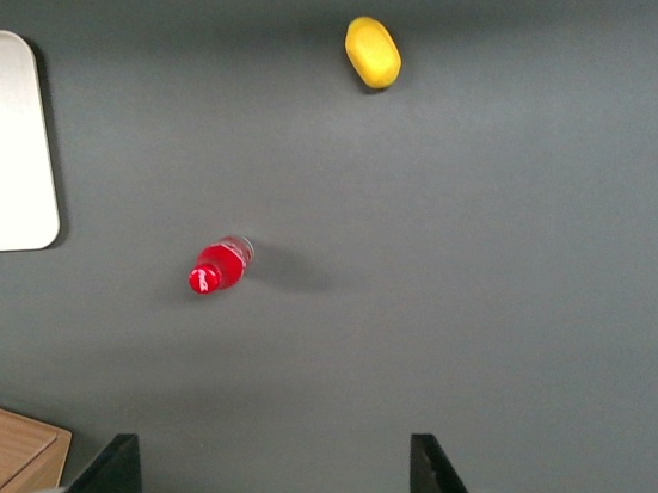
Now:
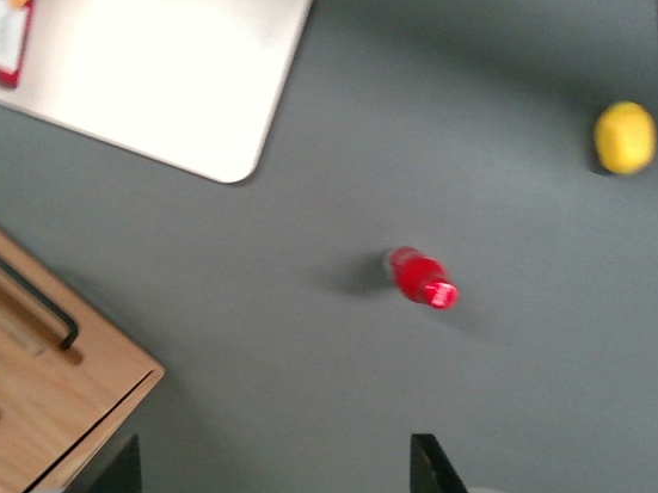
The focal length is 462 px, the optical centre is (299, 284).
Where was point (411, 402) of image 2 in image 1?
[303, 375]
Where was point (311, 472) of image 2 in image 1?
[244, 473]
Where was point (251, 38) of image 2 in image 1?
[5, 112]
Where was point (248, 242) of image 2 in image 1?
[90, 291]
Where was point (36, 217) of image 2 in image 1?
out of view
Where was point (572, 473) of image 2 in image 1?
[487, 380]
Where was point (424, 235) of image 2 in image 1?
[239, 219]
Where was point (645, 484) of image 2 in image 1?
[561, 362]
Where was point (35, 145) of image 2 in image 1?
out of view
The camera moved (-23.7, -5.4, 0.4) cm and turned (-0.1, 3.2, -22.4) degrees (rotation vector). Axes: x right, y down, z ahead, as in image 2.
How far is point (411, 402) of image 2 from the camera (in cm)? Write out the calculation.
Same point in image 1: (303, 375)
Lens distortion: small
Corrected for the turn = (303, 375) rotated by (0.1, -3.2, 22.4) degrees = (243, 364)
Shift in x = 243 - 411 = -168 px
Pixels from centre = 243 - 299 = -56 px
Depth = (focal length * move right - pixels from centre * move ahead) / shift = (462 * (-23.7) - (-56) * 0.4) / (-168) = (-10949.4 - (-22.4)) / (-168) = -10927 / (-168) = 65.0 cm
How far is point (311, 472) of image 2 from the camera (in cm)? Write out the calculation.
Same point in image 1: (244, 473)
Lens distortion: small
Corrected for the turn = (244, 473) rotated by (0.1, -3.2, 22.4) degrees = (149, 434)
Shift in x = 149 - 311 = -162 px
Pixels from centre = 149 - 299 = -150 px
Depth = (focal length * move right - pixels from centre * move ahead) / shift = (462 * (-23.7) - (-150) * 0.4) / (-162) = (-10949.4 - (-60)) / (-162) = -10889.4 / (-162) = 67.2 cm
